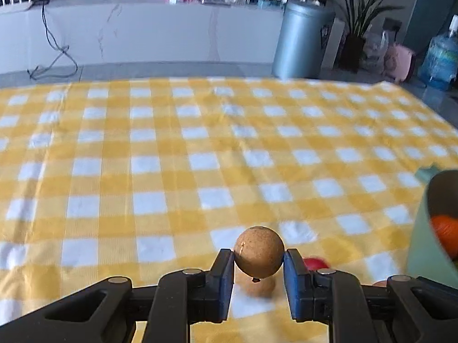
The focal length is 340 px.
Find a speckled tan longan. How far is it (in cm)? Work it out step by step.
Position in the image: (259, 252)
Edges: (241, 233), (277, 270)
Size in pixels = sqrt((277 - 241)^2 + (270 - 233)^2) = 52 px
Physical size: about 2.4 cm
Depth = focal length * physical size / size in pixels = 340 * 2.4 / 52 = 15.7 cm
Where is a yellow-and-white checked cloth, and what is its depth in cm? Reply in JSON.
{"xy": [133, 164], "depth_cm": 33.4}
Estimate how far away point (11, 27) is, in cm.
115.1
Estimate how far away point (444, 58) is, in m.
2.117
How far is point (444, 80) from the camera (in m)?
2.226
